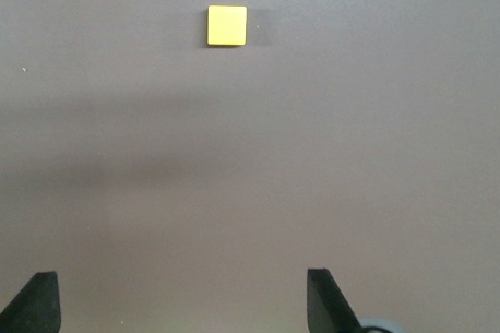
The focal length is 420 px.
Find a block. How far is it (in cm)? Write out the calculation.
Location: (228, 26)
Opposite edges: (206, 26), (247, 26)
Span in the image = 247 - 206 = 41 px
Actual span ≈ 5.3 cm
Depth = focal length × actual span / span in the image = 420 × 5.3 / 41 = 54.3 cm
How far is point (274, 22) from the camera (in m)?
0.595
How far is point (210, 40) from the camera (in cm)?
56.1
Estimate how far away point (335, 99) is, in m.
0.614
